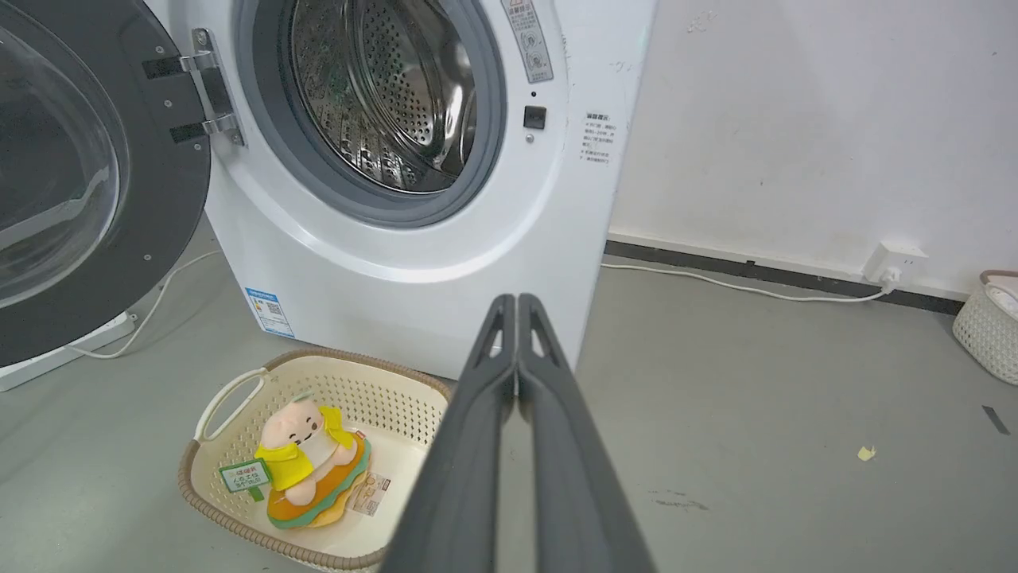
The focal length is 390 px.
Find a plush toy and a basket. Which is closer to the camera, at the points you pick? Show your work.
Plush toy: at (316, 456), depth ≈ 48.1 cm
Basket: at (390, 399), depth ≈ 58.3 cm
Compare the depths: 48.1 < 58.3
Answer: plush toy
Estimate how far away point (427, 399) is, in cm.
55.1
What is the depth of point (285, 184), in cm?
54.6
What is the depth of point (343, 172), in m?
0.57
